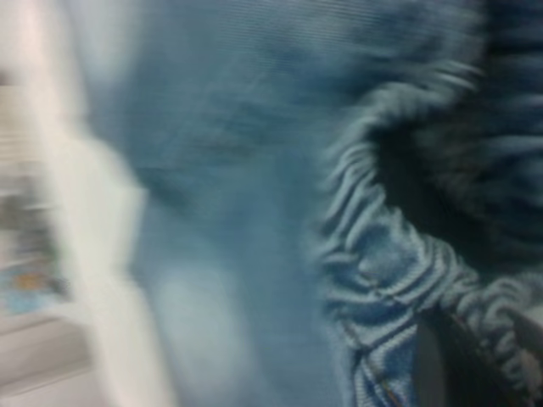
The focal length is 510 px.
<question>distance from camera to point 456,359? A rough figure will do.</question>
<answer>It's about 10 centimeters away.</answer>
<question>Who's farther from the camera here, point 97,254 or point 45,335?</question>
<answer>That would be point 45,335.</answer>
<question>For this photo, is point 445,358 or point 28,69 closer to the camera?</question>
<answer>Closer: point 445,358</answer>
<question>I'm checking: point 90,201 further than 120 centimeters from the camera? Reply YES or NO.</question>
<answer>NO</answer>
